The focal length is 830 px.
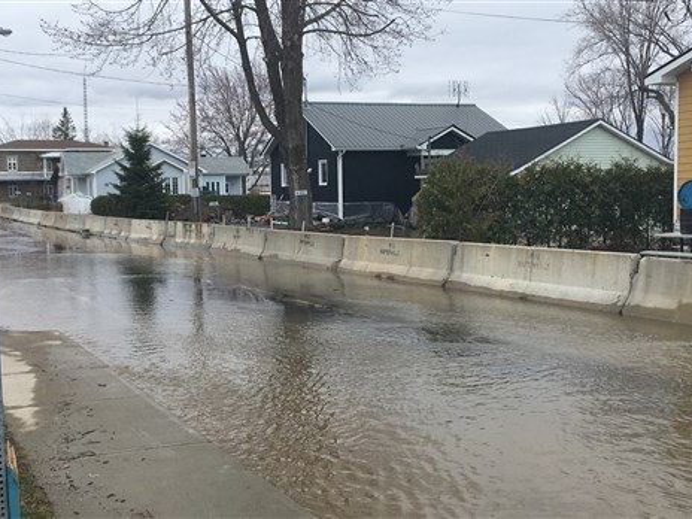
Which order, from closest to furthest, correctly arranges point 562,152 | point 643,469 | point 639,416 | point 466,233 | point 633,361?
point 643,469 → point 639,416 → point 633,361 → point 466,233 → point 562,152

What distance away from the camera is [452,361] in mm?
9292

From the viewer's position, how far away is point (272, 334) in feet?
36.5

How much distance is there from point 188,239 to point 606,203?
651 inches

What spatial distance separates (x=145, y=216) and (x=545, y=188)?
28.9m

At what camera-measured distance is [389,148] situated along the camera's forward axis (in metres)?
42.3

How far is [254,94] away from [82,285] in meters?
13.6

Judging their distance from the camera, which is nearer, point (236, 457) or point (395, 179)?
point (236, 457)

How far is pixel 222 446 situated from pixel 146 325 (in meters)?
6.03

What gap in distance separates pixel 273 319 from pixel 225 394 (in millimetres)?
4640

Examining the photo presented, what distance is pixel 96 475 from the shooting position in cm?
545

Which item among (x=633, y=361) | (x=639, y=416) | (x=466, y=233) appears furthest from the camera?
(x=466, y=233)

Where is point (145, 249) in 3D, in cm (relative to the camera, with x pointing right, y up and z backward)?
(-698, 34, -2875)

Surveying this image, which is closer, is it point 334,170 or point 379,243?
point 379,243

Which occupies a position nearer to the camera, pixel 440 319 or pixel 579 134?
pixel 440 319

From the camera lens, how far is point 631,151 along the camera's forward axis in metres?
37.1

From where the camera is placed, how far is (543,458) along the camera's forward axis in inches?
235

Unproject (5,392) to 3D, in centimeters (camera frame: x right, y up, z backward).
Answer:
(-321, -126, -772)

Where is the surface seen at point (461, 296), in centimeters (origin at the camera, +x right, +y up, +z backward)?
(207, -65, -1506)

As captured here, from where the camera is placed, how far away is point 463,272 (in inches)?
636

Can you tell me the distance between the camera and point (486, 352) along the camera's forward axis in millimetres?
9798

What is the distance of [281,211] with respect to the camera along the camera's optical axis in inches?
1799

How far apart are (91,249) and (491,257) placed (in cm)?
1710
